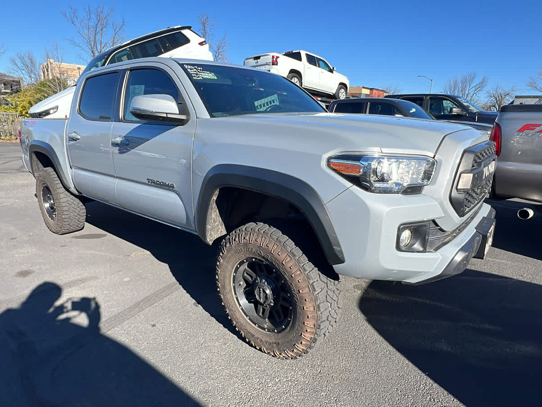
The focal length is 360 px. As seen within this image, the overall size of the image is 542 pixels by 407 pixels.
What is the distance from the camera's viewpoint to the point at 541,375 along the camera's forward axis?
209 cm

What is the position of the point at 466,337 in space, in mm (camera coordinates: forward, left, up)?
(2489, -1385, -943)

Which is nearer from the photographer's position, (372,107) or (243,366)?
(243,366)

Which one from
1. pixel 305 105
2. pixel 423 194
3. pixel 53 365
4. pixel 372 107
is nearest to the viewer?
pixel 423 194

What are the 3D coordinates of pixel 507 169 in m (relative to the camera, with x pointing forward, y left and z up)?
(3.52, -2.37, 0.34)

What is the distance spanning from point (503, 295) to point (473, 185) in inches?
61.1

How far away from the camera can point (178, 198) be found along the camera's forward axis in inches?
108

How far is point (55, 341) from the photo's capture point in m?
2.48

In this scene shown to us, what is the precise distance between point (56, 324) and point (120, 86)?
2.13 metres

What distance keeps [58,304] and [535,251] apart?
4.89m

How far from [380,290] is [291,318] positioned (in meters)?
1.29

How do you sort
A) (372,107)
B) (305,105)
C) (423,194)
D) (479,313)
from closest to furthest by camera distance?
(423,194) → (479,313) → (305,105) → (372,107)

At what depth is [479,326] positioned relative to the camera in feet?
8.53

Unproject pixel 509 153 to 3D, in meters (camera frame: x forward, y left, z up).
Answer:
(3.50, -2.38, 0.50)

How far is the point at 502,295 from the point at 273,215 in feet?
6.92

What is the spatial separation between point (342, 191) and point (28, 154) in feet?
15.9

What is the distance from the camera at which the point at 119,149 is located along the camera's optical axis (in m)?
3.23

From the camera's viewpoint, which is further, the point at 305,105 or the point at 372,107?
the point at 372,107

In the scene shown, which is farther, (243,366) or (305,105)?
(305,105)

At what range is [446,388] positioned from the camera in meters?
2.04

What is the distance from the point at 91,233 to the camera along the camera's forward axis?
4882 mm

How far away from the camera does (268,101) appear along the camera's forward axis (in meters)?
3.10

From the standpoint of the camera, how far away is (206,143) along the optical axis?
244cm
